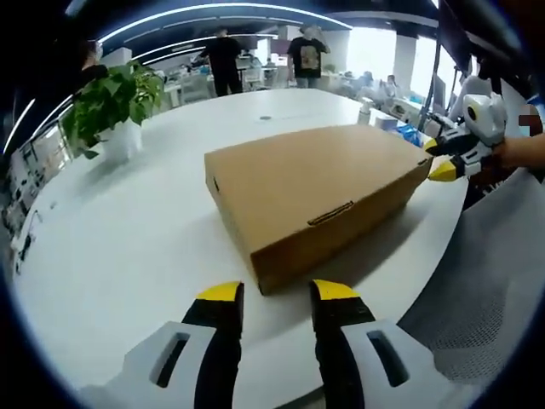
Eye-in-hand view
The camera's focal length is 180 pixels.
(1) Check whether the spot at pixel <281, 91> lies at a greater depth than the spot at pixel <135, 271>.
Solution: yep
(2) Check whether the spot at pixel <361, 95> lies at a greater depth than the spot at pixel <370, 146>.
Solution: yep
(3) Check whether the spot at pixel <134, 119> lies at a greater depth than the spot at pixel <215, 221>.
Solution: yep
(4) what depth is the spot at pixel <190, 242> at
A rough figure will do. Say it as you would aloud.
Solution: twenty-one centimetres
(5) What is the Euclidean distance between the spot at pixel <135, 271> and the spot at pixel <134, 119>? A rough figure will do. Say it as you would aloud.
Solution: thirty-five centimetres
